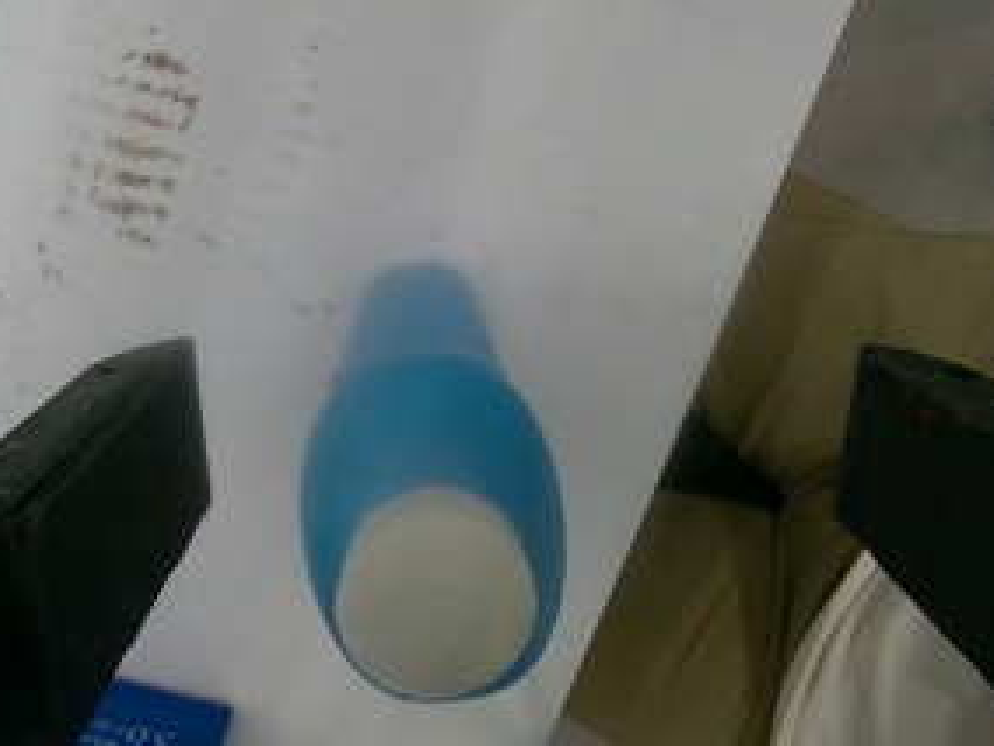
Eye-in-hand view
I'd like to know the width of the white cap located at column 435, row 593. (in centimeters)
3.1 cm
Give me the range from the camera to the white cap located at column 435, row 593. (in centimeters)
11.7 cm
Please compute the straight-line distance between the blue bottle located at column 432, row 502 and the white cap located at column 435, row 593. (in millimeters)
14 mm
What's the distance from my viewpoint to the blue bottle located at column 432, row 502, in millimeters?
123 mm
